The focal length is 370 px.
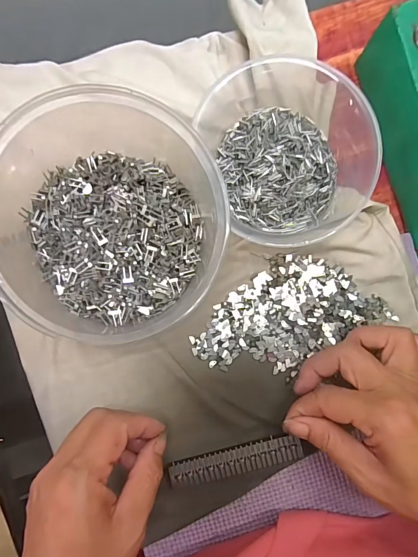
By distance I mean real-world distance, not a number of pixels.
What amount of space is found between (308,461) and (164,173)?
0.772 feet

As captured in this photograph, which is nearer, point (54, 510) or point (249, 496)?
point (54, 510)

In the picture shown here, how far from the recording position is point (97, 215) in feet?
0.751

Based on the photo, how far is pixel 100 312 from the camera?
0.225m

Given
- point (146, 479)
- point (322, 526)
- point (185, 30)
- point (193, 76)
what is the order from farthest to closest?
1. point (185, 30)
2. point (193, 76)
3. point (322, 526)
4. point (146, 479)

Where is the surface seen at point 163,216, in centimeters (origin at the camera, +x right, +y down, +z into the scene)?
(-2.9, -3.8, 23.9)

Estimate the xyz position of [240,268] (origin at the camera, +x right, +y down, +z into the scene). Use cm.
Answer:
(2.4, -0.6, 28.0)

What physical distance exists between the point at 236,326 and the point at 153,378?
0.073m

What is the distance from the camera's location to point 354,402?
0.212 metres

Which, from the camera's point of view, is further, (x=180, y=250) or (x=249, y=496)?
(x=249, y=496)

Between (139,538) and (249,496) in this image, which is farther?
(249,496)

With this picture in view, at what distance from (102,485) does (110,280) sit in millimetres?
117

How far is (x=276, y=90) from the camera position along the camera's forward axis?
292 mm

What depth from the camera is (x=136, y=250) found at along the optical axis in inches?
8.93

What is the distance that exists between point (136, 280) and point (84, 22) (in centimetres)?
34.9

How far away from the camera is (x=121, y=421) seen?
0.201 metres

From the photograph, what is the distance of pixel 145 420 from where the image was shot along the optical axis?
21.8 cm

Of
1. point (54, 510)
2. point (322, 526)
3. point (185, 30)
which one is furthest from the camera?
point (185, 30)

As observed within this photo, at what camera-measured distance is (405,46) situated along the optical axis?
25.9 cm

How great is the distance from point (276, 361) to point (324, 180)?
5.38 inches

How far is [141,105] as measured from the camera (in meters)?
0.218

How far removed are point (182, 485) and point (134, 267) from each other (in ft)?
0.525

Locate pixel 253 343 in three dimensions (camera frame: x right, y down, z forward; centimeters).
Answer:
(3.3, 5.0, 27.2)
